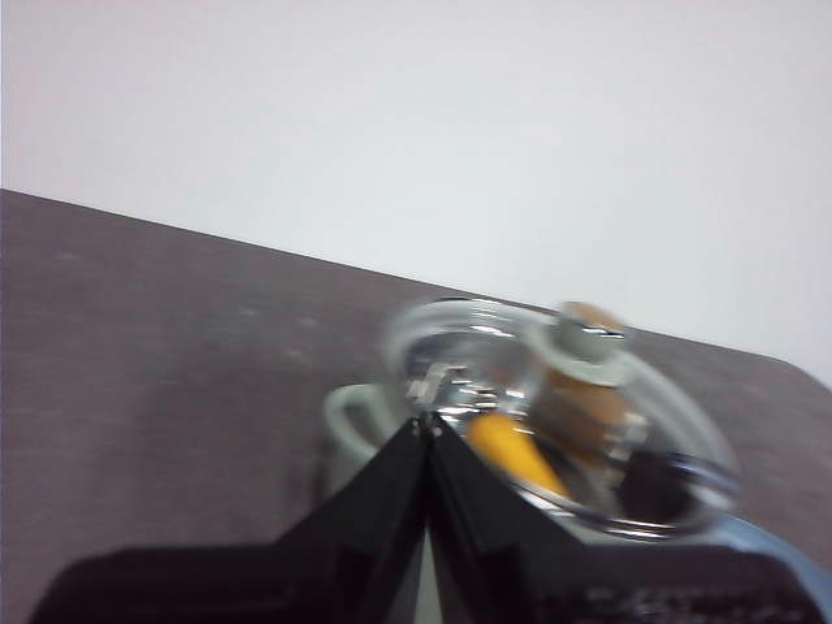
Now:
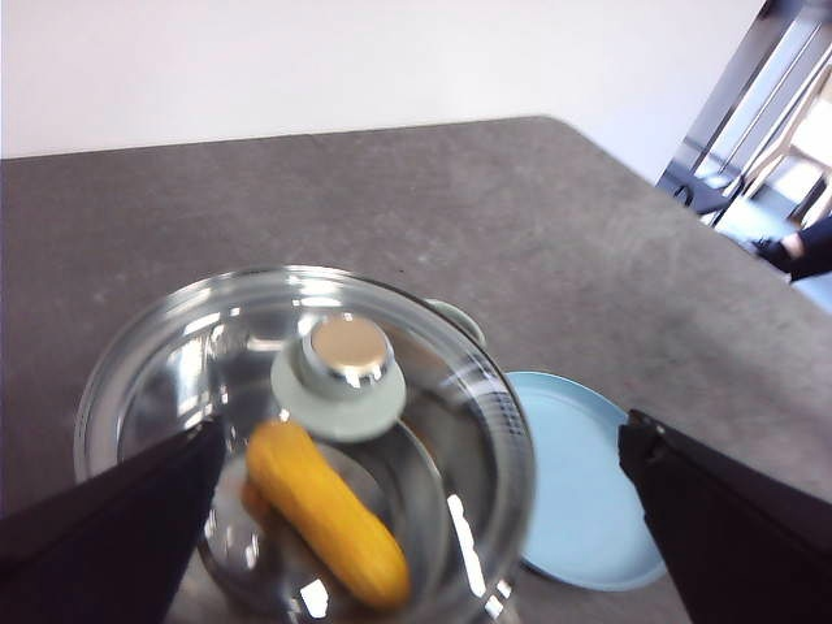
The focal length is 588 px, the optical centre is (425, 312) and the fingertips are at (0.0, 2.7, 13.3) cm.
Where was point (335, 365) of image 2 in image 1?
[588, 322]
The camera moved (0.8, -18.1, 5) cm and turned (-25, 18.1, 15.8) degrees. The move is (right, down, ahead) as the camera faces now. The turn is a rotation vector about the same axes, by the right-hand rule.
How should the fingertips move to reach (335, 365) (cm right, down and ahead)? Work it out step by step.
In image 1: (588, 322)
Lens distortion: small
Corrected for the turn = (588, 322) rotated by (25, -18.1, -15.8) degrees = (363, 33)
Disparity in y = 33 - 365 = -332 px
Pixels from centre = 33 - 312 = -279 px
Depth = (focal length · move down - pixels from centre · move ahead) / disparity = (588 · (-18.1) - (-279) · 5) / (-332) = (-10642.8 - (-1395)) / (-332) = -9247.8 / (-332) = 27.9 cm
Right of the camera = (x - centre x) · depth / focal length = (335 - 425) · 27.9 / 588 = -4.3 cm
Down from the camera = (y - centre y) · depth / focal length = (365 - 312) · 27.9 / 588 = 2.5 cm
From the fingertips = (right, down, depth) - fingertips = (-4.3, 2.5, 27.9) - (0.0, 2.7, 13.3) = (-4.3, -0.2, 14.6) cm
Would the fingertips close on that exact spot? no
